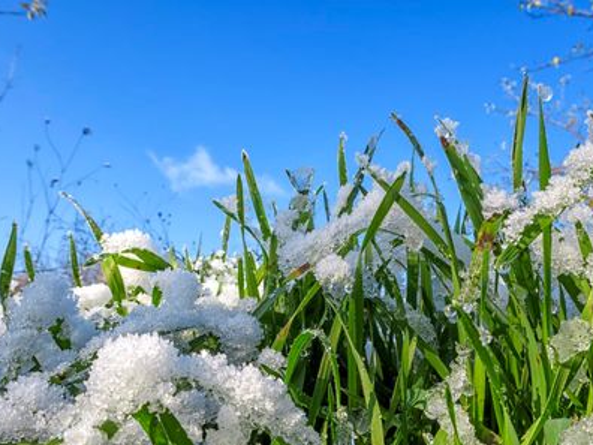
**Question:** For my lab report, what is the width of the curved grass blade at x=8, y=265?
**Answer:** About 0.006 m.

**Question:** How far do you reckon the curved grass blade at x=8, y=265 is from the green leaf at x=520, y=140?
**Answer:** Looks like 0.233 m.

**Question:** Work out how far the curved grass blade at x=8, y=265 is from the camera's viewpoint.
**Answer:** Around 0.520 m.

